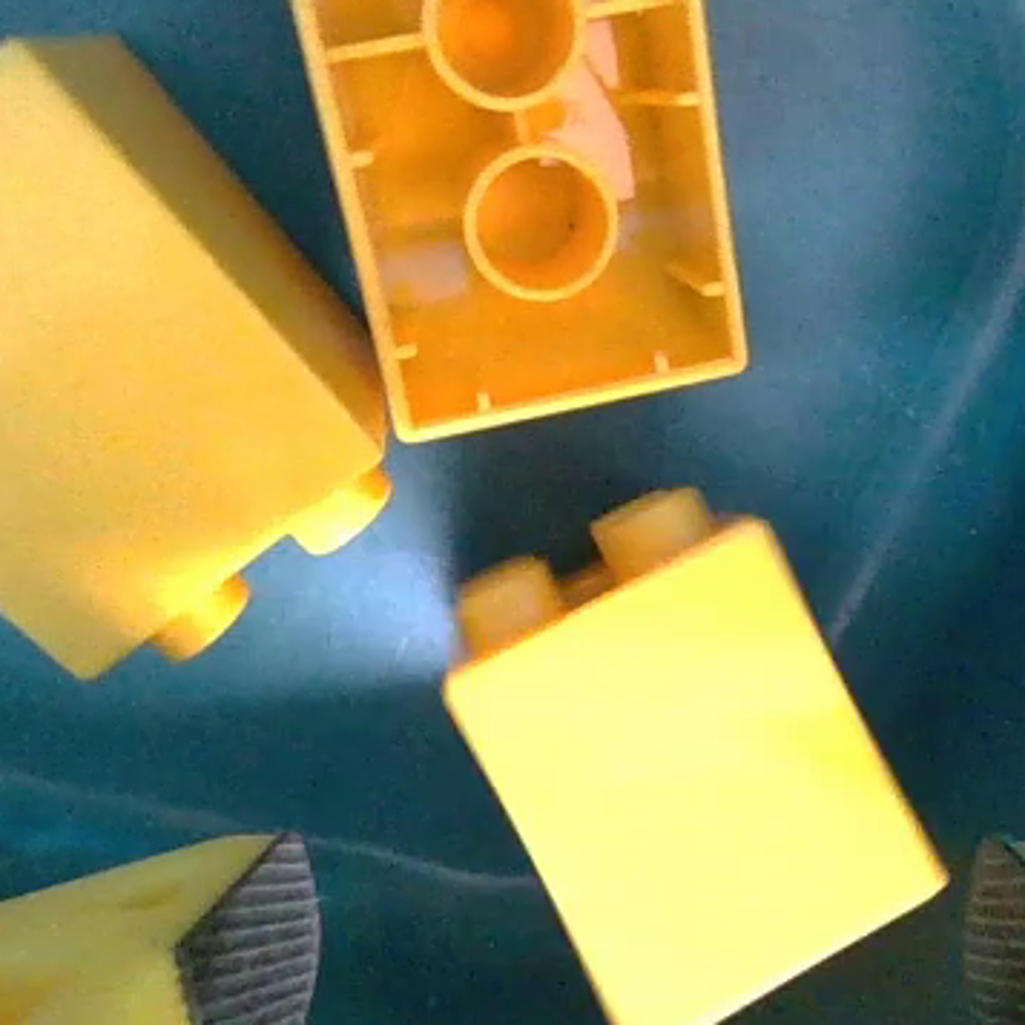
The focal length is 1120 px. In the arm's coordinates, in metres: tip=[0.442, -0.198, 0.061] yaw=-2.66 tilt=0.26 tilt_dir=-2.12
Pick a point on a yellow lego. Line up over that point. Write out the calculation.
Yellow lego: pixel (661, 724)
Going straight down, the gripper lands at: (622, 840)
Error right in the image ≈ 0.004 m
Error up in the image ≈ 0.010 m
Image right, in the arm's axes = (cos(yaw), sin(yaw)) = (cos(-2.66), sin(-2.66)) = (-0.886, -0.463)
Image up, in the arm's axes = (-sin(yaw), cos(yaw)) = (0.463, -0.886)
Move = error right * image right + error up * image up = 0.004 * (-0.886, -0.463) + 0.010 * (0.463, -0.886) = (0.001, -0.011) m
Goal = tip + move = (0.442, -0.198) + (0.001, -0.011) = (0.443, -0.209) m
Length of the move = sqrt(0.001^2 + (-0.011)^2) = 0.011 m
Lined up before the move (within 0.02 m)? 0.011 < 0.02, so yes
